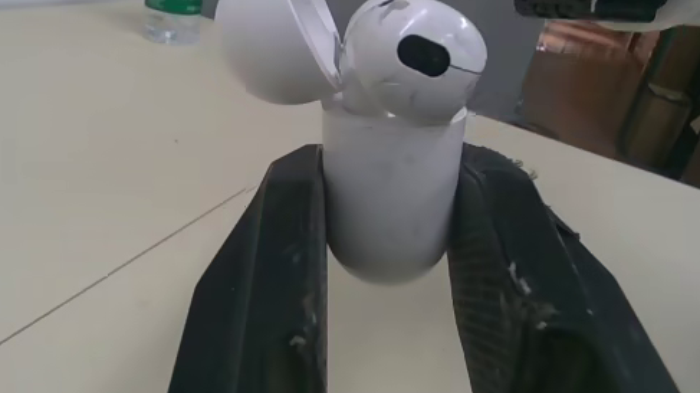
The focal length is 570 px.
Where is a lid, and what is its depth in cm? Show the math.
Pixel: (273, 30)
Edge pixels: (227, 59), (328, 9)
Size in the image = √((328 - 227)² + (59 - 9)²) = 113 px
True size ≈ 1.6 cm
Distance from the camera = focal length × true size / size in the image = 570 × 1.6 / 113 = 8.1 cm
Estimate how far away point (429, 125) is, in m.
0.075
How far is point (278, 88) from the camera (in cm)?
7.8
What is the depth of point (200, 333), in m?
0.062
